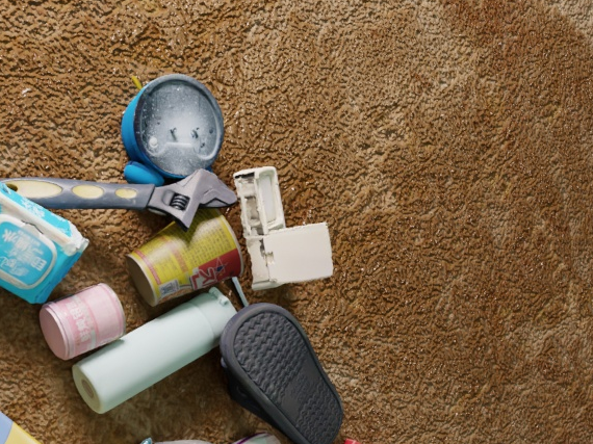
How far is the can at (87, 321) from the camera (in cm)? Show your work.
Edge pixels: (44, 337), (122, 307)
True size parallel to the image plane ~ 9.3 cm
Size in pixels = sqrt((122 - 44)**2 + (337 - 307)**2) = 84 px
Focal length ~ 950 px
Depth = focal length * true size / size in pixels = 950 * 9.3 / 84 = 105.2 cm
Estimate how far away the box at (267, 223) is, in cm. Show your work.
Edge pixels: (272, 166), (292, 283)
True size parallel to the image plane ~ 13.8 cm
Size in pixels = sqrt((292 - 272)**2 + (283 - 166)**2) = 119 px
Depth = focal length * true size / size in pixels = 950 * 13.8 / 119 = 110.2 cm
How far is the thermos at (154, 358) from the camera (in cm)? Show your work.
Edge pixels: (78, 394), (231, 304)
True size parallel to the image plane ~ 20.6 cm
Size in pixels = sqrt((231 - 78)**2 + (394 - 304)**2) = 178 px
Depth = focal length * true size / size in pixels = 950 * 20.6 / 178 = 109.9 cm
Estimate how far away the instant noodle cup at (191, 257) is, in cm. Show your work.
Edge pixels: (133, 281), (235, 236)
True size parallel to the image plane ~ 13.0 cm
Size in pixels = sqrt((235 - 133)**2 + (281 - 236)**2) = 111 px
Depth = focal length * true size / size in pixels = 950 * 13.0 / 111 = 111.3 cm
